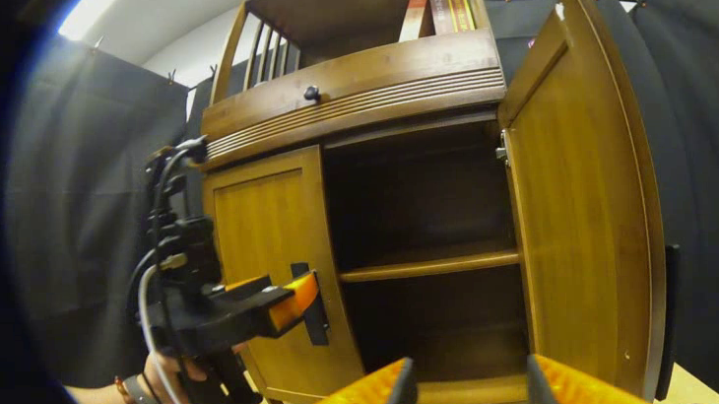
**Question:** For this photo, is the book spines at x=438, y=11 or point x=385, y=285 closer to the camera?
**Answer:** The book spines at x=438, y=11.

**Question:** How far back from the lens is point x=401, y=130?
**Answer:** 440 mm.

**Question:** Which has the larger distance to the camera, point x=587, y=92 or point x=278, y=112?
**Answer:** Point x=278, y=112.

